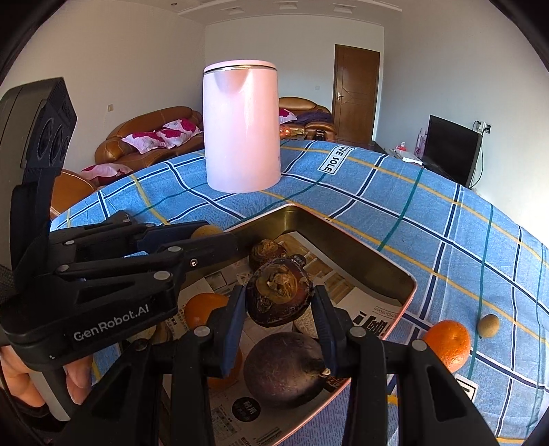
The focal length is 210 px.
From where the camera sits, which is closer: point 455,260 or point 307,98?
point 455,260

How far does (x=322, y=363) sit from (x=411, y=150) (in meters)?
2.868

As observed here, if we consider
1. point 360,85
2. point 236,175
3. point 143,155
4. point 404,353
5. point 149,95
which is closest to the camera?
point 404,353

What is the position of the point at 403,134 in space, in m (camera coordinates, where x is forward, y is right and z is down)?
(2.369, 1.784, -1.272)

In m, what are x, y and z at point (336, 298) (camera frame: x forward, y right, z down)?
(0.173, 0.055, 0.066)

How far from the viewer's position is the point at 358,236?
9.61 inches

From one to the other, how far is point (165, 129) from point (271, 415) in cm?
277.7

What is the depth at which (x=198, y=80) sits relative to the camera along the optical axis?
3267 mm

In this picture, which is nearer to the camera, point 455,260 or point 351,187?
point 455,260

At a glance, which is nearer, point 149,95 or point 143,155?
point 143,155

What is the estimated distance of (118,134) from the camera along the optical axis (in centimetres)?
175.5

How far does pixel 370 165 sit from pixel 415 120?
8.489 ft

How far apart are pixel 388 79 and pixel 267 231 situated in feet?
13.466

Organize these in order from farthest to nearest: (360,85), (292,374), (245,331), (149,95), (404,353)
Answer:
1. (360,85)
2. (149,95)
3. (245,331)
4. (292,374)
5. (404,353)

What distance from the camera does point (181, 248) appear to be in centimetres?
10.1

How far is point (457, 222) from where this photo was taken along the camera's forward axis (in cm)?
23.2

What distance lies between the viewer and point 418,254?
0.217 m

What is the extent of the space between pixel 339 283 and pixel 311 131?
10.173ft

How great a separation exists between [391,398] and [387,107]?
4.015 m

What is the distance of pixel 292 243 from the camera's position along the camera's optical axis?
227 millimetres

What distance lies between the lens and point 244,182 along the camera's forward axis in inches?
13.08

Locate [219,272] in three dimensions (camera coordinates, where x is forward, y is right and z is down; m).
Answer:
(0.196, -0.053, 0.048)

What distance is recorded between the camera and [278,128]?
0.332m
